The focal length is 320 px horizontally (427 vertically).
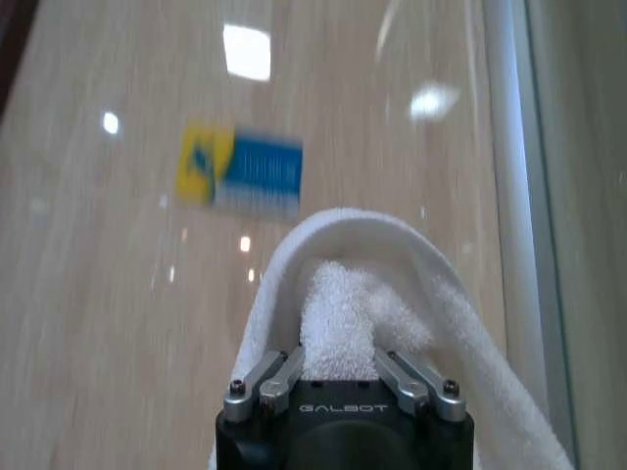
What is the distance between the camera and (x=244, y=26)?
1.121 feet

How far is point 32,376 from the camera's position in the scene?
0.248 meters

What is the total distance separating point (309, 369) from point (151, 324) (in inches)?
7.26

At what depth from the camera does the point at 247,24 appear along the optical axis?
1.123ft

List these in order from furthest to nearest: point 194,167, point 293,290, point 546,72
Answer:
point 546,72
point 194,167
point 293,290

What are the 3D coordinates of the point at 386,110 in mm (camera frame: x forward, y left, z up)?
(357, -76, 110)

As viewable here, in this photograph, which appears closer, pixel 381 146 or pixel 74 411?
pixel 74 411

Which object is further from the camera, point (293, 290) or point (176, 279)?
point (176, 279)

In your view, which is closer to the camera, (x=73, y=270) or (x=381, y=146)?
(x=73, y=270)

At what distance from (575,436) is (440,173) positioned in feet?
0.727

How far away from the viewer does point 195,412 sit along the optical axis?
263mm

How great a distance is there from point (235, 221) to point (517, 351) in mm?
294

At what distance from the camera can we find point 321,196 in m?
0.323

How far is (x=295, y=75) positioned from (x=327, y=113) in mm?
46

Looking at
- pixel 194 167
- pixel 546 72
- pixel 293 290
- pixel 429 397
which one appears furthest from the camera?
pixel 546 72

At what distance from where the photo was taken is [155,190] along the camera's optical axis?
295 mm

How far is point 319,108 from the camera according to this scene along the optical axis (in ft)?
1.125

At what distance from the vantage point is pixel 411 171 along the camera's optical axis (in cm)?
34.8

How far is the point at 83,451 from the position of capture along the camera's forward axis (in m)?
0.244

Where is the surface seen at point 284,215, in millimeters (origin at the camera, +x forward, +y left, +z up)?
(312, 33, 19)

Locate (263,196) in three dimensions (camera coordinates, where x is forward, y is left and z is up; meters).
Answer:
(0.312, 0.054, 0.033)

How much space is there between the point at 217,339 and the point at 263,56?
224 mm

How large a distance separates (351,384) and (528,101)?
35.6cm
